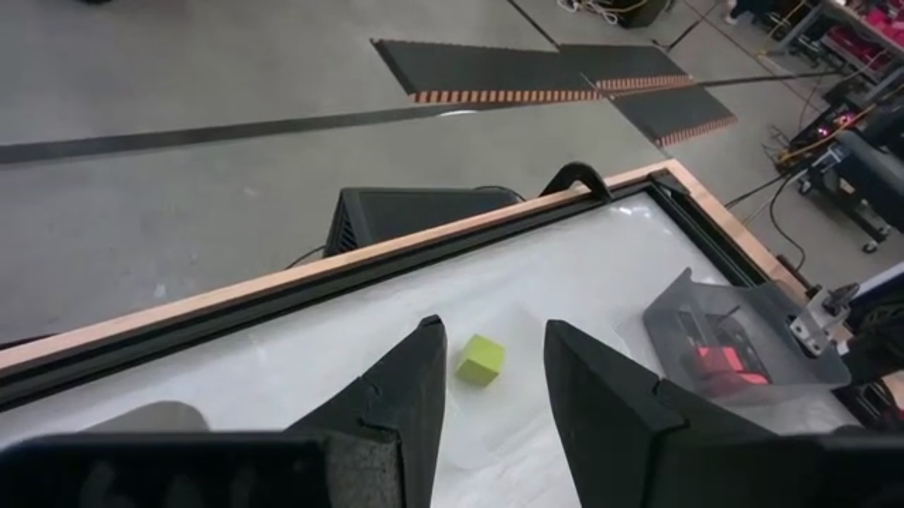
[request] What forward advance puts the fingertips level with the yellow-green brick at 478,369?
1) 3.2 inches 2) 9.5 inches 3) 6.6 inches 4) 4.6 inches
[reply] 2
